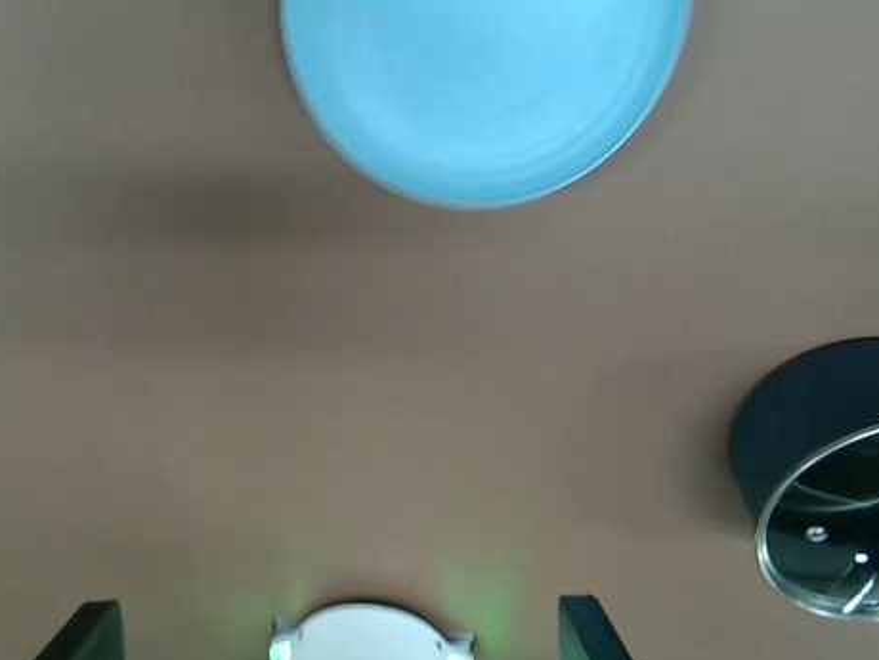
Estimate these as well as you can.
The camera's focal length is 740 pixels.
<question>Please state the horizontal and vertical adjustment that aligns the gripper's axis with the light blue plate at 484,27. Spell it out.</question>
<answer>Six centimetres to the right and twenty centimetres up.</answer>
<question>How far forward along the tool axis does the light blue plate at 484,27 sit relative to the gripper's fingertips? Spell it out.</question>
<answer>Twenty-five centimetres.</answer>
